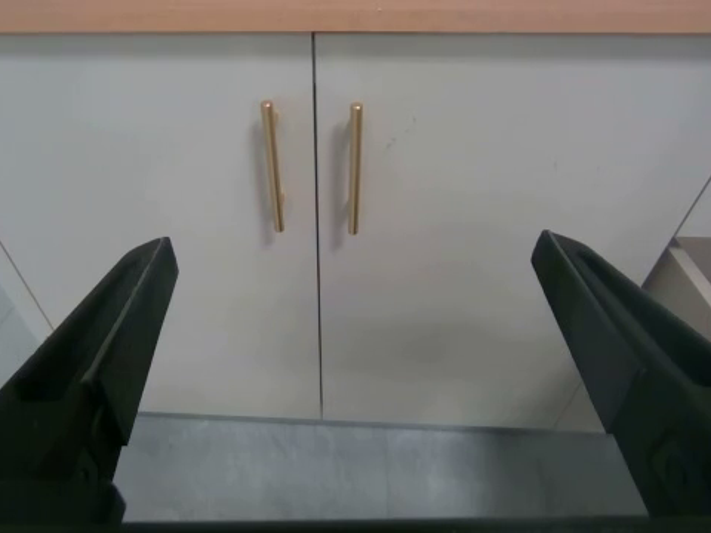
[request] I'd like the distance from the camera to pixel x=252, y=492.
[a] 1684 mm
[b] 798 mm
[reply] b
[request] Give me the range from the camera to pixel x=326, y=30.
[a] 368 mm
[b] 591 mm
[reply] a
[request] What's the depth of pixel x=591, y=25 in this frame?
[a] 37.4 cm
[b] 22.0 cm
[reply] a
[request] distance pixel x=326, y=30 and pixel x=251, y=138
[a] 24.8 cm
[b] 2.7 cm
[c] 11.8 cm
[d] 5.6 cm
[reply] c
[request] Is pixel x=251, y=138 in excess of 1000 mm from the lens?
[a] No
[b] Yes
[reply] a
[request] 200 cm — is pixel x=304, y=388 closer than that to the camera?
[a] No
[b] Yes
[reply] b
